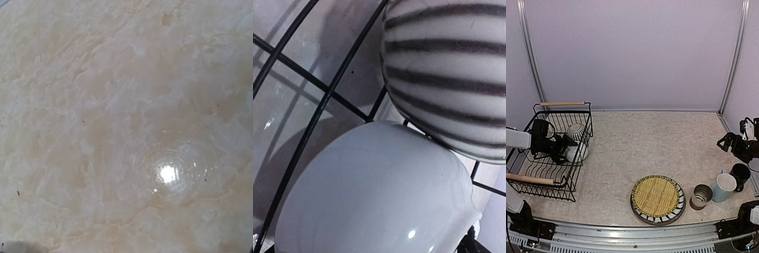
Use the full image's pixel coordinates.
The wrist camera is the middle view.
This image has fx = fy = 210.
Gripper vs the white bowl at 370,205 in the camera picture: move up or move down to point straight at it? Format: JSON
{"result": "up"}
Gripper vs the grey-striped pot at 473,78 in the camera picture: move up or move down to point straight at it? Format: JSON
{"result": "up"}
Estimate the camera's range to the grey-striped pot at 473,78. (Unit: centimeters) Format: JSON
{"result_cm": 5.3}
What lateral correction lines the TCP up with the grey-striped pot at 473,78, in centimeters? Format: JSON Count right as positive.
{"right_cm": 2.7}
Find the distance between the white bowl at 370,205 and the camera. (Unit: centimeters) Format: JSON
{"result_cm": 6.4}
